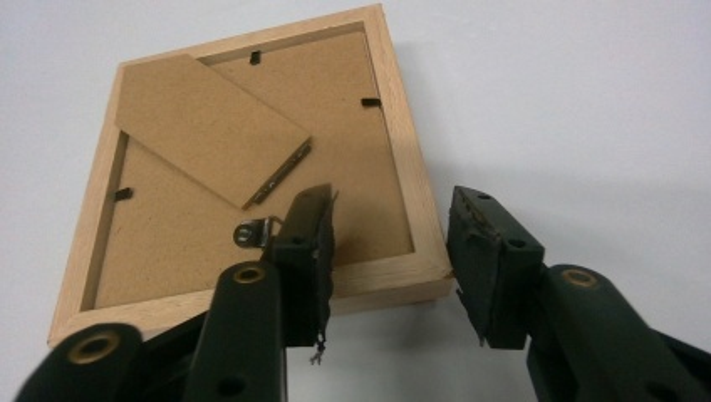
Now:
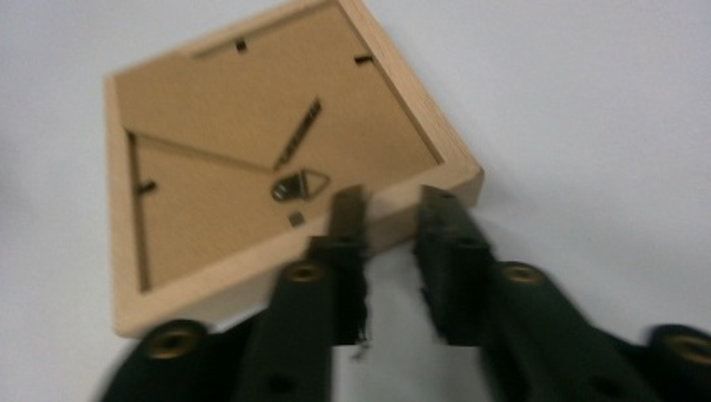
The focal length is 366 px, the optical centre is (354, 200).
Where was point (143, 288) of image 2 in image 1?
moved
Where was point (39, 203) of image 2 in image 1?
out of view
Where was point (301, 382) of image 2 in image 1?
on the gripper
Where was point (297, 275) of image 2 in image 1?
on the gripper
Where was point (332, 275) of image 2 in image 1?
on the gripper
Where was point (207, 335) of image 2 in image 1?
on the gripper
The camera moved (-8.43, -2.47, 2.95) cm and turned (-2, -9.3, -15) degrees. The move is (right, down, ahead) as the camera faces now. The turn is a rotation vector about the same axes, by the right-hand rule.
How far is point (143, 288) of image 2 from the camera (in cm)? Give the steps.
Same point in image 1: it moved, so can't triangulate
Estimated depth ≈ 10.0 cm
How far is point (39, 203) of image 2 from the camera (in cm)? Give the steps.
Same point in image 1: out of view, so can't triangulate
Estimated depth ≈ 17.9 cm
